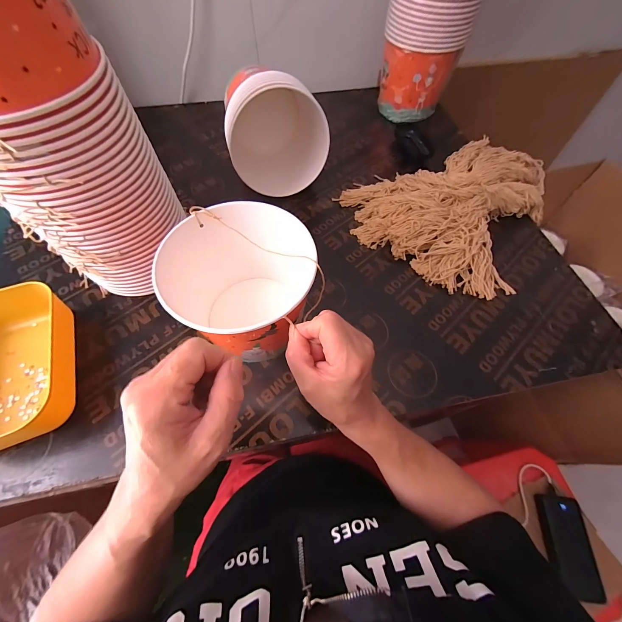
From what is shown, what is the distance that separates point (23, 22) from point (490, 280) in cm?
54.7

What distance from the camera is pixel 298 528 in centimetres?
26.3

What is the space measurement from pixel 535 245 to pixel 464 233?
0.482 feet

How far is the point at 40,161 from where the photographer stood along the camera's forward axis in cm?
23.8

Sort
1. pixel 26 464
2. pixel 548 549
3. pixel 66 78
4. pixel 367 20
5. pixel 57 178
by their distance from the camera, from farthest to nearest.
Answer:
1. pixel 367 20
2. pixel 548 549
3. pixel 26 464
4. pixel 57 178
5. pixel 66 78

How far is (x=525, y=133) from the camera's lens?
1.142m

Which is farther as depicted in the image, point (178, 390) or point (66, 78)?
point (66, 78)

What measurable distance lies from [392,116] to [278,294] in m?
0.546

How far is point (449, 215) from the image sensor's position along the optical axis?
0.444m

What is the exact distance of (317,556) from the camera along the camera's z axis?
0.245 m

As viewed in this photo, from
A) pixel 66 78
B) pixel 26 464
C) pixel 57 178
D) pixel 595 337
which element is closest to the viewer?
pixel 66 78

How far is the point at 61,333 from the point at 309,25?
78.9cm

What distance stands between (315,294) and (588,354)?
381mm

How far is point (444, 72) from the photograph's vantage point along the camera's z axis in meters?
0.576

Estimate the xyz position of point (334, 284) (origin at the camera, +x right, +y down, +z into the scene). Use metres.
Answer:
(0.036, -0.040, 0.432)

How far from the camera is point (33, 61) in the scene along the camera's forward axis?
20.3 centimetres

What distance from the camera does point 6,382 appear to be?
353 mm

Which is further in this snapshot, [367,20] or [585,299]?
[367,20]

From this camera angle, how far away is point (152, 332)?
0.388 metres

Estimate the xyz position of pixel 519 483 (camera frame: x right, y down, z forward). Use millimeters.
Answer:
(442, 364, 589)

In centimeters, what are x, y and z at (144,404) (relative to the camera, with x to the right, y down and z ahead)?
(-9.6, 5.4, 16.1)

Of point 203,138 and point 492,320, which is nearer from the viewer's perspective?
point 492,320

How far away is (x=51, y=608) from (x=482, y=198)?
683 millimetres
